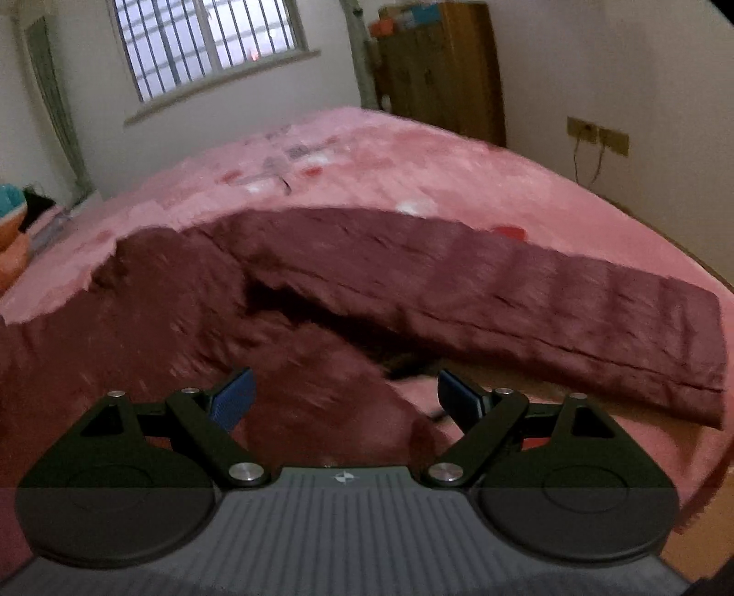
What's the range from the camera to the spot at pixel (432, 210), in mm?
401 millimeters

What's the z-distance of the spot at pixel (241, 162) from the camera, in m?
0.848 meters

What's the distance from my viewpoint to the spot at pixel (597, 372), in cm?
17.3 centimeters

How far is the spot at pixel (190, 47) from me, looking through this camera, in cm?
173.9 centimeters

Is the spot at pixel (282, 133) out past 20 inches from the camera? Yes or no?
yes

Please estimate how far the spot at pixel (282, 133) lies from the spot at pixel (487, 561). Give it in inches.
49.1 inches

